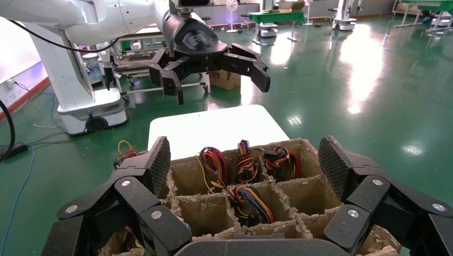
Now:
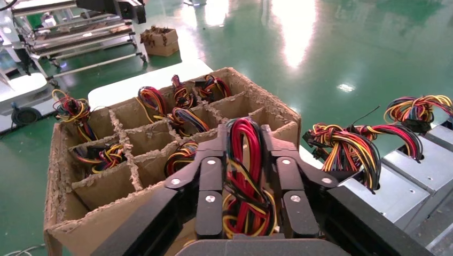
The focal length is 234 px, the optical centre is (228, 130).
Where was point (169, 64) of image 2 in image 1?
[229, 98]
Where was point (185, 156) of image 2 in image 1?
out of view
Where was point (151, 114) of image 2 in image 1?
[208, 178]
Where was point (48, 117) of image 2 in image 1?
[113, 128]
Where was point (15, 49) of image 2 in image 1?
[104, 68]
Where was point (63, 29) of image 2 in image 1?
[145, 53]
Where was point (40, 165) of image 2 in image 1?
[95, 172]
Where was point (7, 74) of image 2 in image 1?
[92, 84]
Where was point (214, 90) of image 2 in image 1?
[283, 164]
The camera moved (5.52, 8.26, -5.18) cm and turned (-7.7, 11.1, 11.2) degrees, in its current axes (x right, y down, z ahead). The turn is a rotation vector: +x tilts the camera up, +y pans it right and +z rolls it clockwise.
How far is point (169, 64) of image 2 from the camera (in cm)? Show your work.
In image 1: (229, 98)
Lens distortion: small
With the camera's turn undone = (229, 98) rotated by (7.7, -11.1, -11.2) degrees = (173, 69)
Parallax in y = 69 − 64 = 5 px, too small to triangulate
Estimated depth ≈ 321.2 cm
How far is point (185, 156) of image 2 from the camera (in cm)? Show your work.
In image 1: out of view, so can't triangulate
Estimated depth ≈ 37.7 cm
